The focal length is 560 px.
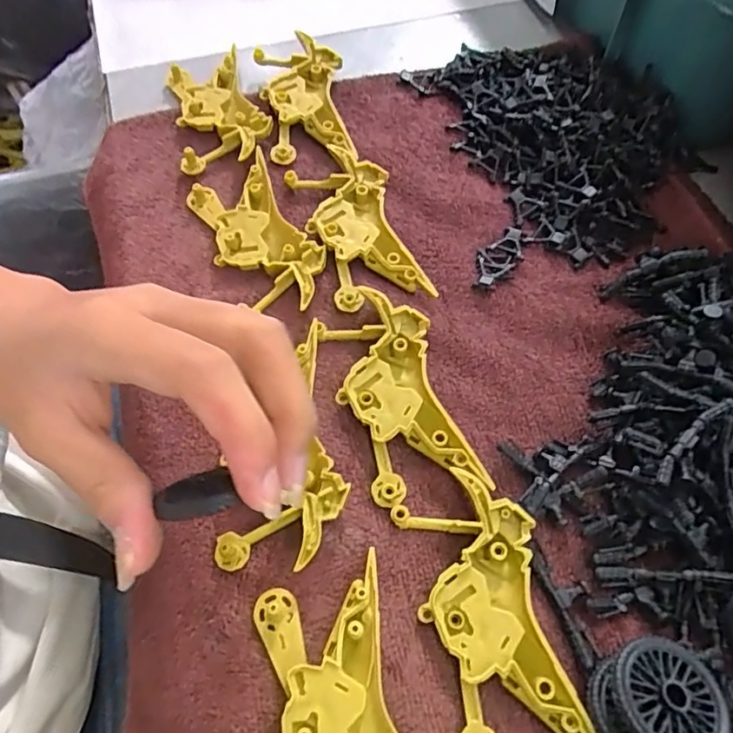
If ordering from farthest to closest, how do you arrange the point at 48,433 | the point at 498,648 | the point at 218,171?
the point at 218,171
the point at 498,648
the point at 48,433

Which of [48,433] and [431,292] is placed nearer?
[48,433]

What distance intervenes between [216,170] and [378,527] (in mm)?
219

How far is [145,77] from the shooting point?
0.37 metres

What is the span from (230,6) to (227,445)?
39.1cm

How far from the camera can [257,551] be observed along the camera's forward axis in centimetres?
22.7

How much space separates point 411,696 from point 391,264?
0.621 ft

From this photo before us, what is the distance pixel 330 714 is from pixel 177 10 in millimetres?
450

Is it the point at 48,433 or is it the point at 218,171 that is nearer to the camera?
the point at 48,433

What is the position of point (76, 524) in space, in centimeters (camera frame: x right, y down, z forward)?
(-17.4, 9.5, 33.8)

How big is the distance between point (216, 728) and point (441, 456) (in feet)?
0.42

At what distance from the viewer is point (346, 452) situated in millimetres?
247

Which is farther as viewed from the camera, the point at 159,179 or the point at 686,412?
the point at 159,179

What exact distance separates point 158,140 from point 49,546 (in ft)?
0.80

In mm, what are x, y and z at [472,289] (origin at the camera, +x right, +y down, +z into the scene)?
(53, -39, 284)

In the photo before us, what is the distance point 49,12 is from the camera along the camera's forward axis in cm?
74.7

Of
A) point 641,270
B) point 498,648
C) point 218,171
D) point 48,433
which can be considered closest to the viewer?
point 48,433

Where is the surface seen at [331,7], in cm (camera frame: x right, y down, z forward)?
(-2.7, -27.1, 42.4)

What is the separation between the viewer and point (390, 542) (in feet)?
0.75

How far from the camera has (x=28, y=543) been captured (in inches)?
12.07

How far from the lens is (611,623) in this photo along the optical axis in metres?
0.21

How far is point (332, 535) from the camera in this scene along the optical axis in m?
0.23

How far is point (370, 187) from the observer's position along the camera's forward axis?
309 millimetres
